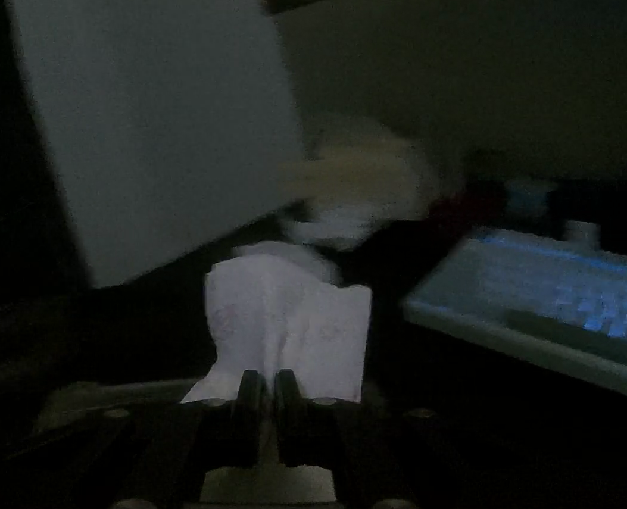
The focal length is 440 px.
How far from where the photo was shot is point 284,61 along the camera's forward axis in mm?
833

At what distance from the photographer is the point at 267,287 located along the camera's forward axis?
141 mm

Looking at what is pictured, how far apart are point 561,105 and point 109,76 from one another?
3.926 ft

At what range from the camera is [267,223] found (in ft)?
2.100

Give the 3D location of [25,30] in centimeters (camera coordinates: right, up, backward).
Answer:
(-79.8, 65.9, -95.4)

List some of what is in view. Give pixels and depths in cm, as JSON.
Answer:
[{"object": "white tissue", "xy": [291, 317], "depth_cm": 13.9}]

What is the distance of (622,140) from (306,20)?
22.76 inches

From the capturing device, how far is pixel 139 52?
1137mm

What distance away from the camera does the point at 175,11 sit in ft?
3.142

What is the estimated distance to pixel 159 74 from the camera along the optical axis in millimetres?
1133

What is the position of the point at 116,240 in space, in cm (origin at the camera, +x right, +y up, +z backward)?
(-63.0, 4.6, -133.1)

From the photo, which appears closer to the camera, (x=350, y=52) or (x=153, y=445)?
(x=153, y=445)

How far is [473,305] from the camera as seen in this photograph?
0.343 meters

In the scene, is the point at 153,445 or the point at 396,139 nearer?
the point at 153,445

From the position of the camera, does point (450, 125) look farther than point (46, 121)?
No

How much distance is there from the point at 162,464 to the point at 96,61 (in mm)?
1358

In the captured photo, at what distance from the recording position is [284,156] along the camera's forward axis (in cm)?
95.4

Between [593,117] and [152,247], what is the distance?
1.296 meters
